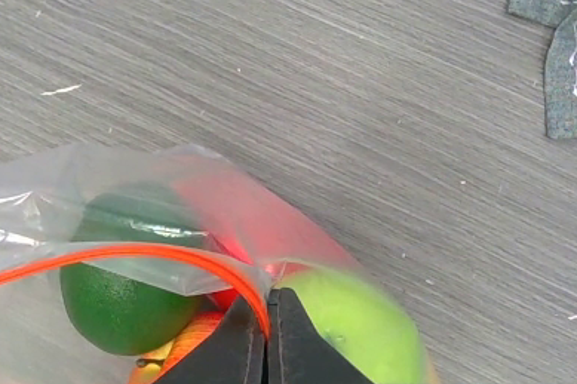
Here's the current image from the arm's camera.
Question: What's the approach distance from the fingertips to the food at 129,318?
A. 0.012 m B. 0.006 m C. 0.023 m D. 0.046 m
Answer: D

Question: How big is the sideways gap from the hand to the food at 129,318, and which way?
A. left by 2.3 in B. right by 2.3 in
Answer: A

